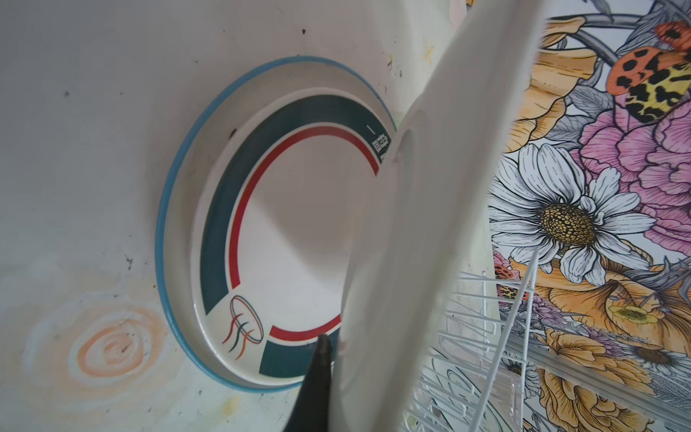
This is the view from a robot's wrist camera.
Determine whether the point at <164, 263> is positioned at a distance of less than 0.08m from the camera. (yes/no)
no

Measure how far the point at <73, 317> and the point at <530, 193> are from each other.
0.611m

Tell me whether the point at <146, 257> is closer to the camera than the point at <611, 191>. (yes/no)
yes

Is it the point at <578, 205> or the point at <626, 361> that's closer to the camera?
the point at <578, 205>

